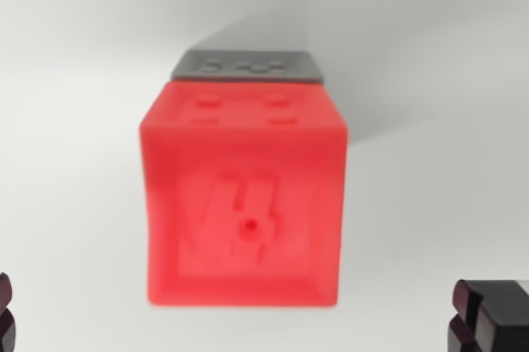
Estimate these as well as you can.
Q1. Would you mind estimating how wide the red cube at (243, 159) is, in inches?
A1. 2.0 inches wide.

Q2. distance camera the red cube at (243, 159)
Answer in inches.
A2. Its depth is about 5.8 inches.

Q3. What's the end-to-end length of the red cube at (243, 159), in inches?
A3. I'd put the red cube at (243, 159) at 2.9 inches.

